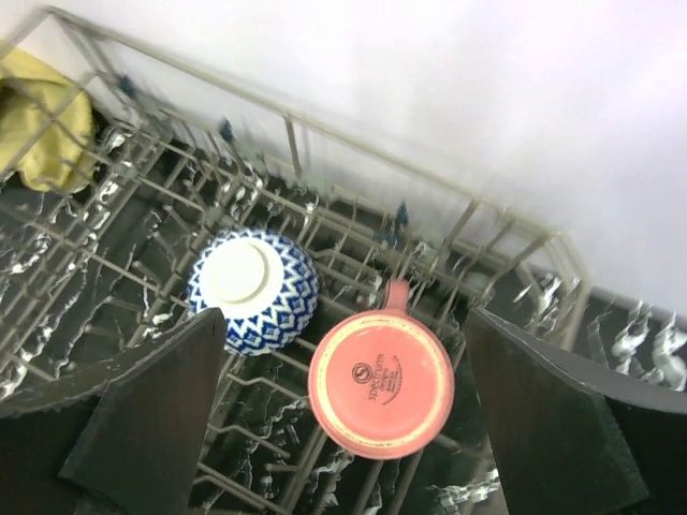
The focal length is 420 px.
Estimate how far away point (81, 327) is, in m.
0.41
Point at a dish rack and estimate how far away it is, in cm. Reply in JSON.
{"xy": [97, 260], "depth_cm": 43.2}
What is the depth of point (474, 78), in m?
0.24
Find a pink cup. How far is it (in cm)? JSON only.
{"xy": [380, 380], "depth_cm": 25.2}
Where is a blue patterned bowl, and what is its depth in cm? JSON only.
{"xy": [253, 274], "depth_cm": 33.2}
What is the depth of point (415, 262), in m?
0.42
